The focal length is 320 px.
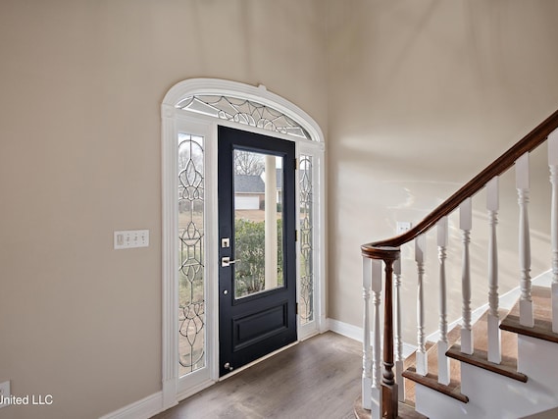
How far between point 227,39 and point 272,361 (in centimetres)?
285

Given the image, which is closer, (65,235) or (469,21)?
(65,235)

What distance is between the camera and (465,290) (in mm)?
1644

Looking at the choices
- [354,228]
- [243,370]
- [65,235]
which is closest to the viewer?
[65,235]

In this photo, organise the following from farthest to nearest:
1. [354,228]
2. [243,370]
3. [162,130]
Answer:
[354,228]
[243,370]
[162,130]

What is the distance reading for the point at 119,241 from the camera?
6.79 feet

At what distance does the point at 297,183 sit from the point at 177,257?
4.94 ft

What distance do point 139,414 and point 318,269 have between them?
2.09m

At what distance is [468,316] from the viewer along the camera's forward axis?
1625 mm

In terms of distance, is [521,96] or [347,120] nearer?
[521,96]

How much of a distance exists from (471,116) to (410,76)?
687 millimetres

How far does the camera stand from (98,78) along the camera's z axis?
1.98 metres

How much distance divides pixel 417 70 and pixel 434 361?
2427 mm

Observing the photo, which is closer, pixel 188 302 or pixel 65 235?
pixel 65 235

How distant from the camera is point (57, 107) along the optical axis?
1821 mm

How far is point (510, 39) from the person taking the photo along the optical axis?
2.42m

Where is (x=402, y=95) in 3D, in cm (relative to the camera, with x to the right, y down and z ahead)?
(117, -108, 299)

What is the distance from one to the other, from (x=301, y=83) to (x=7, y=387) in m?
3.26

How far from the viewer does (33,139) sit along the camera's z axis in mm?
1743

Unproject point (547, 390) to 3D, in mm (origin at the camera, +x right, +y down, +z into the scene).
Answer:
(1213, 814, 1424)

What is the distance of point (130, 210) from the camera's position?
2.12 metres

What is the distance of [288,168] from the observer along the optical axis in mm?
3218

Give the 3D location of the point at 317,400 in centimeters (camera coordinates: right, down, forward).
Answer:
(28, 141, 234)
